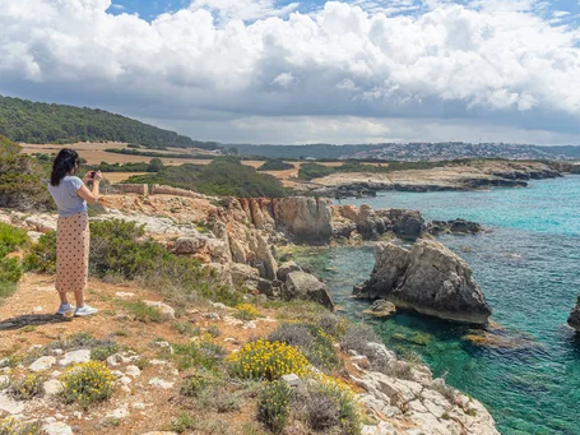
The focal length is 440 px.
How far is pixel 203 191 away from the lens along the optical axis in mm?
46654

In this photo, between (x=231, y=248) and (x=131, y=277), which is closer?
(x=131, y=277)

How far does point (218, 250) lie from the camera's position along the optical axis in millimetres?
17363

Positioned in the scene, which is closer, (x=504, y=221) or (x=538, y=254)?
(x=538, y=254)

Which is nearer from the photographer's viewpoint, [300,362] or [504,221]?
[300,362]

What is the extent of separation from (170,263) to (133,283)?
180 centimetres

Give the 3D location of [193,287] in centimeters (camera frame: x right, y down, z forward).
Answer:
(-260, 187, 1165)

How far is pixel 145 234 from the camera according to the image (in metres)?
15.8

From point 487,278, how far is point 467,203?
50.2 m

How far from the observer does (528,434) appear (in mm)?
12174

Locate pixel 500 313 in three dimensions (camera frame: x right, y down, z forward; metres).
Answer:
(10.66, 4.85, 22.86)

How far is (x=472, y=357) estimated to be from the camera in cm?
1768

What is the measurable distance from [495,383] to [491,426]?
705 centimetres

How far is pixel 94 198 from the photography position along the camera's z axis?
6.50m

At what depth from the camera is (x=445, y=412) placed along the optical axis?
27.0 feet

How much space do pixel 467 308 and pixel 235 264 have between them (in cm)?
1168

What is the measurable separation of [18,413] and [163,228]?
52.9 feet

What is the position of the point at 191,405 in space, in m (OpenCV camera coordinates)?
(-1.18, 2.24, 5.23)

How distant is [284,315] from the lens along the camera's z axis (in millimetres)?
11186

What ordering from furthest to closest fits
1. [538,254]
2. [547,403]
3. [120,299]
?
[538,254] > [547,403] > [120,299]

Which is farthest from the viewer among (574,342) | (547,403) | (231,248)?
(231,248)

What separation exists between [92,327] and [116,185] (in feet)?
97.1

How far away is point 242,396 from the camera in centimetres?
563
